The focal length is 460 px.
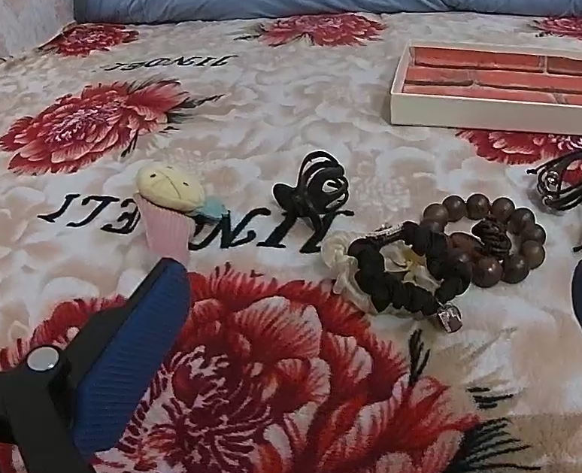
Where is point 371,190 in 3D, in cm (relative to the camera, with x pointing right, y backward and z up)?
(6.6, -38.2, 3.8)

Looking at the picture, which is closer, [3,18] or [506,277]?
[506,277]

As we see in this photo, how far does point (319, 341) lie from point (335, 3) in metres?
0.888

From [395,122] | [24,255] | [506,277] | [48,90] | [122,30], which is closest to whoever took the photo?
[506,277]

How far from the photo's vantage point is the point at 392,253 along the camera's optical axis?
27.5 cm

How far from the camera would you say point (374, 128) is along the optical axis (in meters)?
0.465

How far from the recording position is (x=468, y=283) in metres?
0.258

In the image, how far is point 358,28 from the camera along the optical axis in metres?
0.840

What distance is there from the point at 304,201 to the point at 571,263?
0.637 feet

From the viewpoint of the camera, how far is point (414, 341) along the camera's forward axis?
0.818ft

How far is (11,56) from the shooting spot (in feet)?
2.793

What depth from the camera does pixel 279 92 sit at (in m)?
0.573

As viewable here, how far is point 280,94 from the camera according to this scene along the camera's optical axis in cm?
56.7

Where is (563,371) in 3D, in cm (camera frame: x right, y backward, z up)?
(13.5, -20.6, -7.8)

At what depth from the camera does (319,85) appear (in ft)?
1.884

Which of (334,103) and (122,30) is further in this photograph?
(122,30)

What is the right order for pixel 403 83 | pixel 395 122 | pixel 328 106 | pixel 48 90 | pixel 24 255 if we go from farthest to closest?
1. pixel 48 90
2. pixel 403 83
3. pixel 328 106
4. pixel 395 122
5. pixel 24 255

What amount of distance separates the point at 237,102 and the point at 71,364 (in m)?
0.512

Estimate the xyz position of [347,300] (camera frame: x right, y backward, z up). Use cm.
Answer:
(3.3, -27.6, -3.9)

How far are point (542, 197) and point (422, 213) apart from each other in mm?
99

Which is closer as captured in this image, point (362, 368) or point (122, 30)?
point (362, 368)

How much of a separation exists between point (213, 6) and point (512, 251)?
931mm

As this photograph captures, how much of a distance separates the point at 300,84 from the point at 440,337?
434 mm
